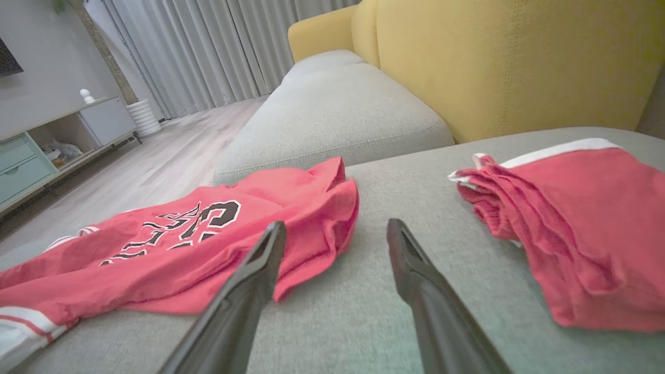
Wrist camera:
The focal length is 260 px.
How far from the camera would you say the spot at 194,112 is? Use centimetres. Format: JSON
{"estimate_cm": 344.9}

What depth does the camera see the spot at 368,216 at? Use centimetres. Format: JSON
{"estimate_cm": 24.2}

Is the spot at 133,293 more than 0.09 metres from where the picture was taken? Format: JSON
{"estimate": true}

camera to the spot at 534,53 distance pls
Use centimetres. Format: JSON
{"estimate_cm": 38.1}

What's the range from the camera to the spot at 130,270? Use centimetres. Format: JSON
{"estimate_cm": 21.7}

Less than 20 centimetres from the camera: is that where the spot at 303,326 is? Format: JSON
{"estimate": true}

